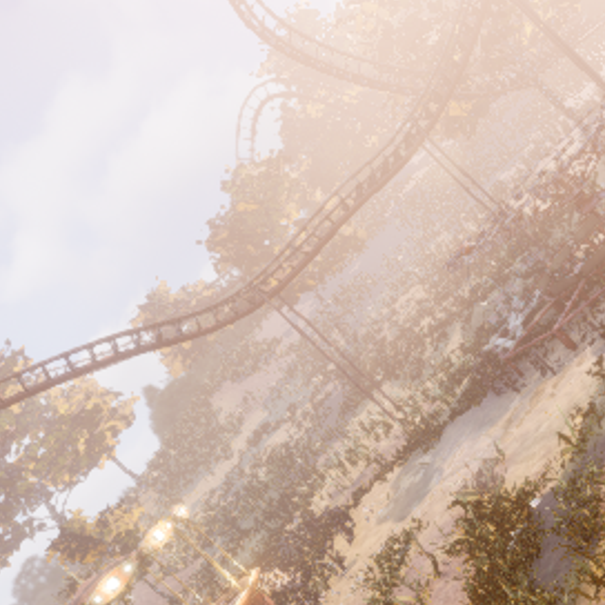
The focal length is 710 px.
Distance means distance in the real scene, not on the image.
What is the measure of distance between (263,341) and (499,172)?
108 ft

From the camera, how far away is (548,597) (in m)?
9.66

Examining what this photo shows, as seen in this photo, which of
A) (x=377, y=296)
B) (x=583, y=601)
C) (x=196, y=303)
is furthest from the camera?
(x=196, y=303)

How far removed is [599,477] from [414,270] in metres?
45.4

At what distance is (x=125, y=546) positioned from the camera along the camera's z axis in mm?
40500

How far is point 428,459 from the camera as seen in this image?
24.2 m

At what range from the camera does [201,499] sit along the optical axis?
58.4 meters

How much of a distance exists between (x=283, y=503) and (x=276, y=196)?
77.1ft

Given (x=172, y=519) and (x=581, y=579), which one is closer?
(x=581, y=579)

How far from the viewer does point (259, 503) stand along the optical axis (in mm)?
44486

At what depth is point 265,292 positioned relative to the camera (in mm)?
33590

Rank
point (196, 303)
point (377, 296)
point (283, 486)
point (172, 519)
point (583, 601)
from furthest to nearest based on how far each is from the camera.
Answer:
1. point (196, 303)
2. point (377, 296)
3. point (283, 486)
4. point (172, 519)
5. point (583, 601)

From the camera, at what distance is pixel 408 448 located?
27.1 metres

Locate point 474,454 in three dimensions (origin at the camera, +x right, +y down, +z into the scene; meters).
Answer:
(4.94, 4.31, 19.56)

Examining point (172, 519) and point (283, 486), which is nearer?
point (172, 519)

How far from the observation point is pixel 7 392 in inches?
2285

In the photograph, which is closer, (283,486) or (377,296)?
(283,486)

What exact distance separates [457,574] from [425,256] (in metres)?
43.7

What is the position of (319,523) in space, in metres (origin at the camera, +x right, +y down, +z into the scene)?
(0.99, 9.58, 31.49)

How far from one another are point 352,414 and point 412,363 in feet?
15.2

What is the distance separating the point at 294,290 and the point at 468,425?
2973 centimetres

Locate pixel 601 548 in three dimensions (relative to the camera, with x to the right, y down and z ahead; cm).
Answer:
(436, 359, 974)

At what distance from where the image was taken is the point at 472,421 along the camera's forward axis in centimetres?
2298
